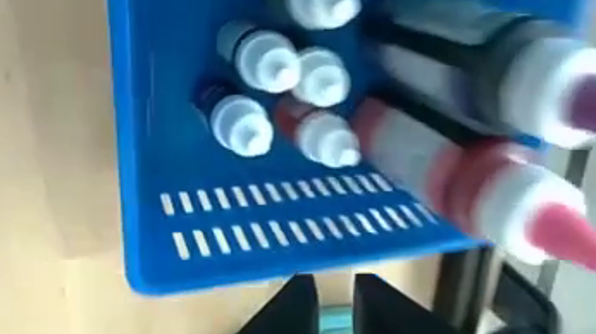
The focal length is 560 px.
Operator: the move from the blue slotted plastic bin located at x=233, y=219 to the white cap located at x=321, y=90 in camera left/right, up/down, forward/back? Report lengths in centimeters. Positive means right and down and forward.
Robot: (3.1, -4.1, -2.9)
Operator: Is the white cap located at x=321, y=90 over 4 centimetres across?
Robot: No.
